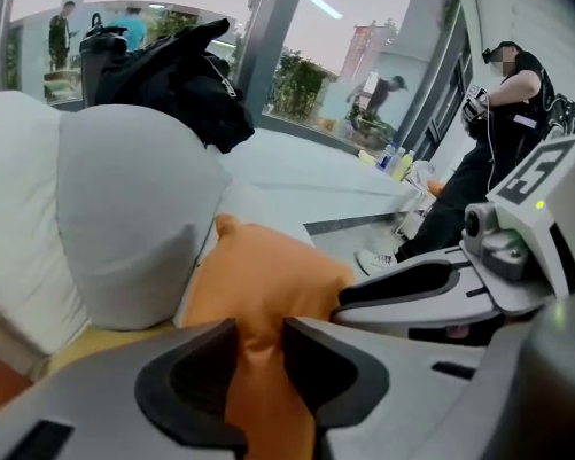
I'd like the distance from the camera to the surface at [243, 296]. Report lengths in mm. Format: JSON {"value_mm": 105}
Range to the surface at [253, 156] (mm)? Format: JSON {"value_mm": 424}
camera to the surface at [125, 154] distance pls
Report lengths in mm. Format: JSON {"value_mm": 138}
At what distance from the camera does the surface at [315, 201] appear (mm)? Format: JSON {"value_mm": 719}
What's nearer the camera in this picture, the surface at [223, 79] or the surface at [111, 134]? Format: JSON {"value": "surface at [111, 134]"}
